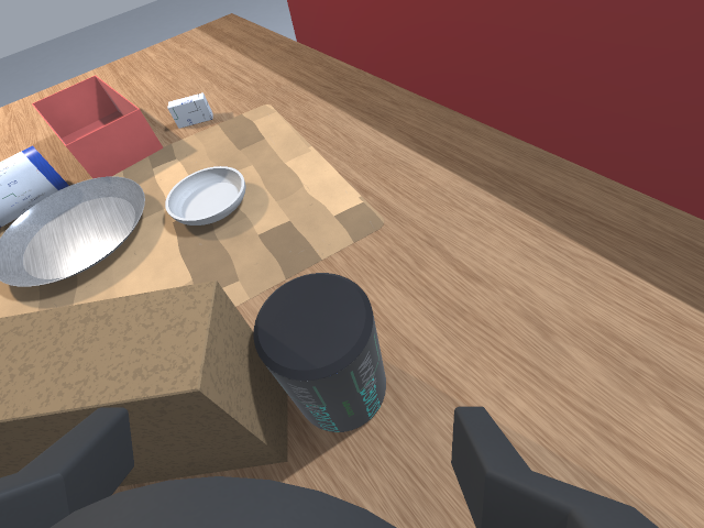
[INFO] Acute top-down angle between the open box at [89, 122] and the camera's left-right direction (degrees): 47
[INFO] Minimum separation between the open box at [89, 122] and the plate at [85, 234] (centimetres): 1.8
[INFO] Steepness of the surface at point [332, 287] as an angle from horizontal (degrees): 0
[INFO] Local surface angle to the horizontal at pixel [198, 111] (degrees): 90
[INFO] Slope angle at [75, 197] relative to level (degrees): 36
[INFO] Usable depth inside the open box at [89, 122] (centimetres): 6.3
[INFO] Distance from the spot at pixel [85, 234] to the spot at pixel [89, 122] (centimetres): 31.6
